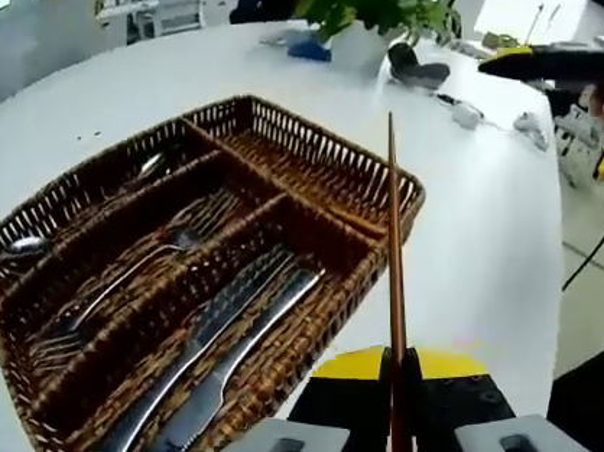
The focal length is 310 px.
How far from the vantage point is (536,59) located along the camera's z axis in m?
0.148

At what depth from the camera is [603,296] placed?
1.059 metres

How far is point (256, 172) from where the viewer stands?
24.8cm

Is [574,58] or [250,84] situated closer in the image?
[574,58]

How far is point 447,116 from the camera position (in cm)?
54.1

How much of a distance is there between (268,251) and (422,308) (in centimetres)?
13.2

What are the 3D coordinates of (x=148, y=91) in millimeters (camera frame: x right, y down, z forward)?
(-297, -230, 465)

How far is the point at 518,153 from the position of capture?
476mm

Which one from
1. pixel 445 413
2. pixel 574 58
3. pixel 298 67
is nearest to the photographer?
pixel 445 413

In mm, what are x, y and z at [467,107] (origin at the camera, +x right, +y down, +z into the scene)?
(317, -240, 507)

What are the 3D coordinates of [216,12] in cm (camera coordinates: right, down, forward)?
(-94.4, -189.2, 223.0)

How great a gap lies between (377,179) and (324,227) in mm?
95

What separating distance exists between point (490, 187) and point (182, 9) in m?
2.695

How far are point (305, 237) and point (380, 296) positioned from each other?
0.249ft

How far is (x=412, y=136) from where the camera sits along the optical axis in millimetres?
440

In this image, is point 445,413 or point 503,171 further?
point 503,171

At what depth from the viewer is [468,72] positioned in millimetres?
1004

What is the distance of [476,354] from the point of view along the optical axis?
193 mm

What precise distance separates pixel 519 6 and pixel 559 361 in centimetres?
507.8

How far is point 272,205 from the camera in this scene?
0.736ft

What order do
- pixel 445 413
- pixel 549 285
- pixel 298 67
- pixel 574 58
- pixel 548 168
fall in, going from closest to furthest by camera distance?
pixel 445 413
pixel 574 58
pixel 549 285
pixel 548 168
pixel 298 67

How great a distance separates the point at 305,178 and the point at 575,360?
141.5cm

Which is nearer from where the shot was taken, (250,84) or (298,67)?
(250,84)
